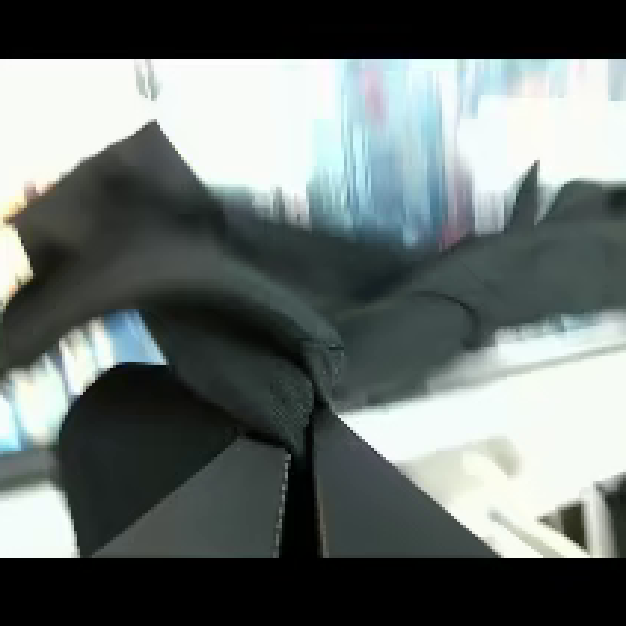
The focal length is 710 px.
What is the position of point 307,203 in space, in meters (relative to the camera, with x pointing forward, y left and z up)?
(0.552, 0.005, 0.085)

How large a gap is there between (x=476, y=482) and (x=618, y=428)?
18.9 centimetres

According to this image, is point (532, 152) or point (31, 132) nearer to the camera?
point (31, 132)

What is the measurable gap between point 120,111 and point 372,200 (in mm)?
214

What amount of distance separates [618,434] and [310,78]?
1.559 feet

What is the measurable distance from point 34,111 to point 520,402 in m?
0.481

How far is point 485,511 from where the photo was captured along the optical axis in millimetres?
636

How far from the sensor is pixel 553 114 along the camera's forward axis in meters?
0.681

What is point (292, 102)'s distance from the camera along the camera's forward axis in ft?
1.760

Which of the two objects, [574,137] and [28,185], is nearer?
[28,185]

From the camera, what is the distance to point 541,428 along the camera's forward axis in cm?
68.3

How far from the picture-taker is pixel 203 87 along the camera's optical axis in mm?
499

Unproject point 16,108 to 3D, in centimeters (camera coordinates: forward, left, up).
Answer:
(43.9, 18.4, 12.7)

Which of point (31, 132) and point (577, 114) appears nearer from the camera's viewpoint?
point (31, 132)

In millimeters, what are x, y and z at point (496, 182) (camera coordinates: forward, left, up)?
(649, -166, 118)

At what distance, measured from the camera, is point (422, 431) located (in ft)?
2.022

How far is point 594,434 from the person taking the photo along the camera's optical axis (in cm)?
71.6

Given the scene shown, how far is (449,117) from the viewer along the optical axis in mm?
617

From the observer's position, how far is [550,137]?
680mm

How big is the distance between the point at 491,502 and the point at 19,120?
0.491 metres

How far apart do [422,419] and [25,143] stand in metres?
0.381
